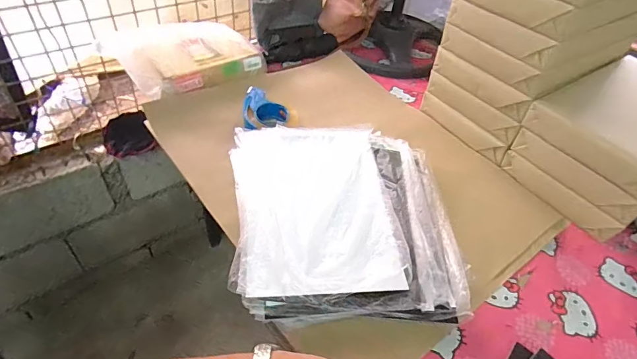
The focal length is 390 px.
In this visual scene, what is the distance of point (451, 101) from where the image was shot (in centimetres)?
96.0

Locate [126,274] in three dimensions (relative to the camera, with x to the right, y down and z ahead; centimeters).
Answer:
(-66.6, 33.1, 136.1)

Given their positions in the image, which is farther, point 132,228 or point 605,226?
point 132,228

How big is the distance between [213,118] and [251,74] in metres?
0.204

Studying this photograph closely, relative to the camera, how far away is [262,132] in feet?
2.730

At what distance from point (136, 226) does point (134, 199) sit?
0.352ft

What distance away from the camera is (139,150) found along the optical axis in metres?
1.189

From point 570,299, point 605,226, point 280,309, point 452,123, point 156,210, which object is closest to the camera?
point 280,309

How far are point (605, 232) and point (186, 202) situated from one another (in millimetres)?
1230

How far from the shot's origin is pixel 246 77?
3.441 ft

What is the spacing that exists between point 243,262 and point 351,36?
839 millimetres

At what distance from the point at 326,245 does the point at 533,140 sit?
1.681 ft

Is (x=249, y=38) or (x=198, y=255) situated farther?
(x=198, y=255)

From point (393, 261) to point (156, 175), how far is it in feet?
3.028

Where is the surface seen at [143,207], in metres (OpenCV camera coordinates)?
(-0.588, 0.094, 1.315)

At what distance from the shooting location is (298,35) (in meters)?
1.202

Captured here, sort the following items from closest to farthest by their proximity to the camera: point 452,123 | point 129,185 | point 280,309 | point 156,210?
point 280,309
point 452,123
point 129,185
point 156,210

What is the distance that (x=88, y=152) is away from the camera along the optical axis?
44.70 inches

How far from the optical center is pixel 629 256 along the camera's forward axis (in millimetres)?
770

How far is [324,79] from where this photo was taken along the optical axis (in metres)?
1.130

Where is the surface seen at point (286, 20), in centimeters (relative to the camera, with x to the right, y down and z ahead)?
(-9.6, -47.8, 117.4)

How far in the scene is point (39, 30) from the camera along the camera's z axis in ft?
2.984

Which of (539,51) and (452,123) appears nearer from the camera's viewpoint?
(539,51)
